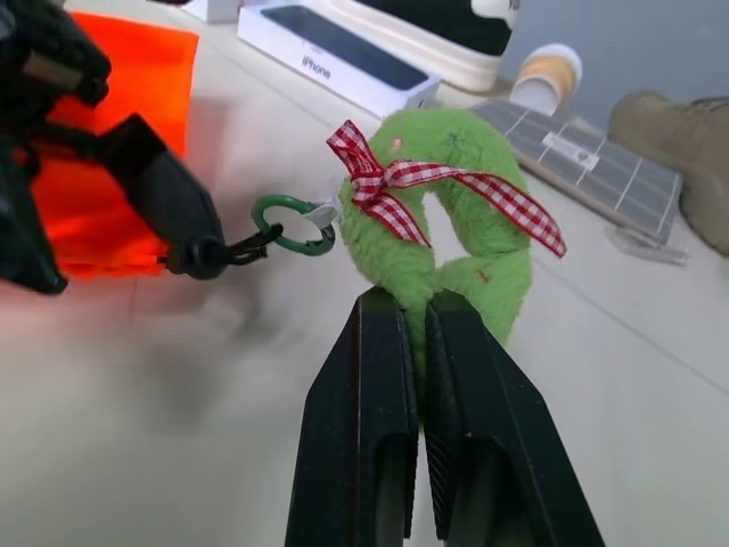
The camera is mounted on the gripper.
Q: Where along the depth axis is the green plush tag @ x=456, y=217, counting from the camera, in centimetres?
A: ~10.8 centimetres
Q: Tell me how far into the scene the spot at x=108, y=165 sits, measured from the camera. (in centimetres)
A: ~17.0 centimetres
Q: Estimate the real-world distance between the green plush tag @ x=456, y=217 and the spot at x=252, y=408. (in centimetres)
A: ~10.6 centimetres
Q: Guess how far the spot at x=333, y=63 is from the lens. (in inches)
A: ~15.3 inches
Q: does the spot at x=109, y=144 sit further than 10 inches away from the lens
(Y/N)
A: N
